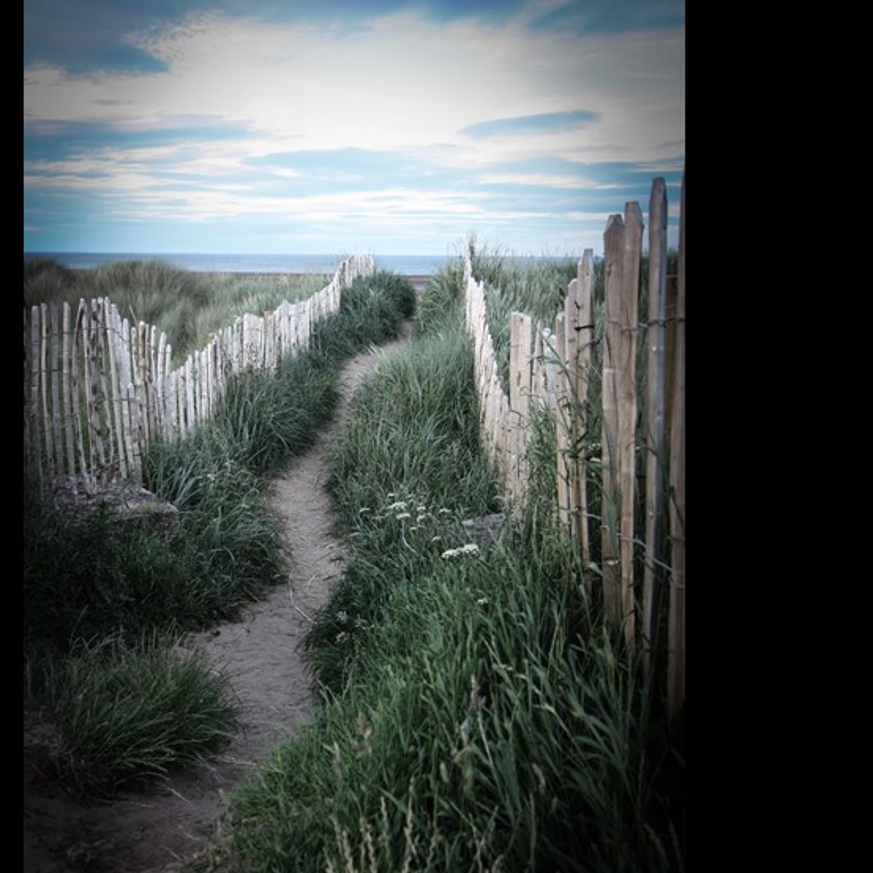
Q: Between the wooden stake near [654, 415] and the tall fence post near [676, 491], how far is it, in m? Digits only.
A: 0.2
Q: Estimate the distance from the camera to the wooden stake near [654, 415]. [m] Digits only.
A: 2.2
